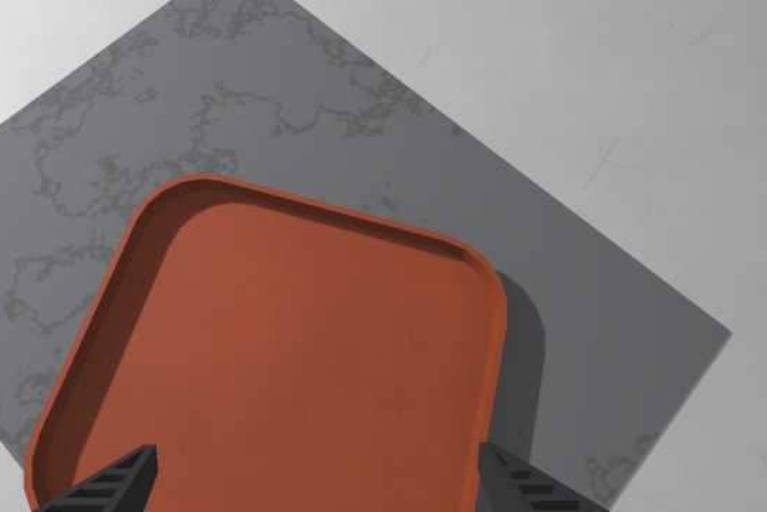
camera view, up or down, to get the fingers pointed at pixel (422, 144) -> Up
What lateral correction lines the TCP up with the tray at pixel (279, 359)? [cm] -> 2.0 centimetres to the left
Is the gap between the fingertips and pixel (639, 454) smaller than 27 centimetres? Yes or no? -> Yes
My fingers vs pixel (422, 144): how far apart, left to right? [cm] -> 6.2 centimetres to the right
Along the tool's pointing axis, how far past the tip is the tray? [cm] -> About 12.8 centimetres
